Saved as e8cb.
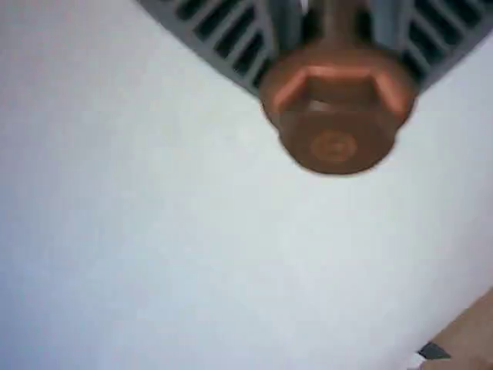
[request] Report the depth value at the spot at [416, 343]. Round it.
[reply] roughly 0.25 m
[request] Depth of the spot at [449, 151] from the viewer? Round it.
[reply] roughly 0.22 m
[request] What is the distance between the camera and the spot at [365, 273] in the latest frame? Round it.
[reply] roughly 0.25 m
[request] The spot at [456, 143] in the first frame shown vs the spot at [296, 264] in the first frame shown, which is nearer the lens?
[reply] the spot at [456, 143] in the first frame shown
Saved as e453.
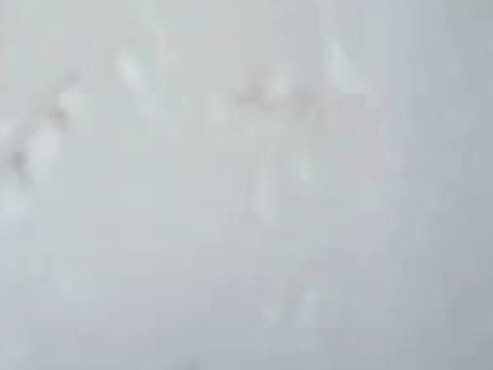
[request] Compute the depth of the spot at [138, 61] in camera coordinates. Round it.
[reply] roughly 0.21 m
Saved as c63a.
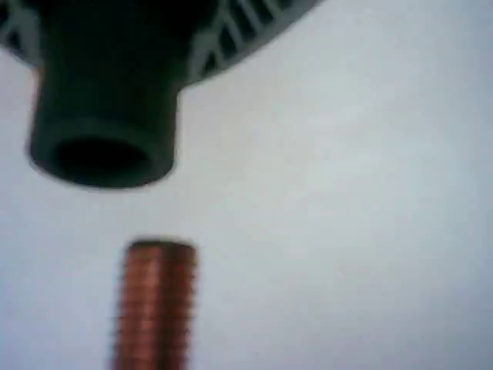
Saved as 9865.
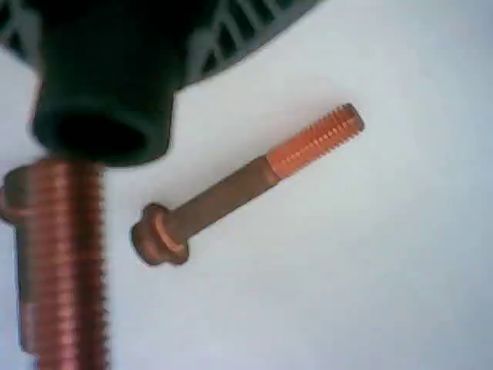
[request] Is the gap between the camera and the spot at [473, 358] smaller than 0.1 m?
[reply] nope
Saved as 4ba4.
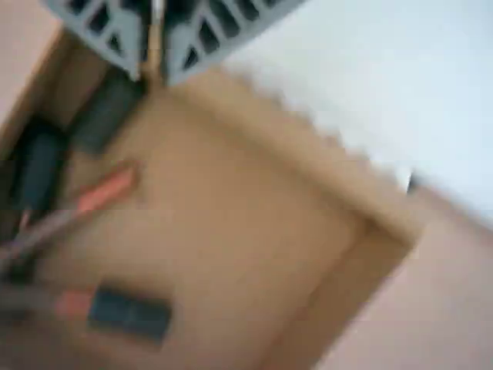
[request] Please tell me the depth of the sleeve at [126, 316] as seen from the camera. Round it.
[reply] roughly 0.24 m
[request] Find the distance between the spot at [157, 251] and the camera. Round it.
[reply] roughly 0.27 m
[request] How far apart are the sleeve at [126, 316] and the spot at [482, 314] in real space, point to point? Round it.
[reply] roughly 0.30 m
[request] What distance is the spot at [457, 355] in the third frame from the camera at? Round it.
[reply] roughly 0.19 m
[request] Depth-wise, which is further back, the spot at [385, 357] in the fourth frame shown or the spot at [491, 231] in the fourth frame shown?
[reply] the spot at [491, 231] in the fourth frame shown
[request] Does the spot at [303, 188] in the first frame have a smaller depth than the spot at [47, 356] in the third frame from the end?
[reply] nope
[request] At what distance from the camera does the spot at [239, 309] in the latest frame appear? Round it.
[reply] roughly 0.28 m
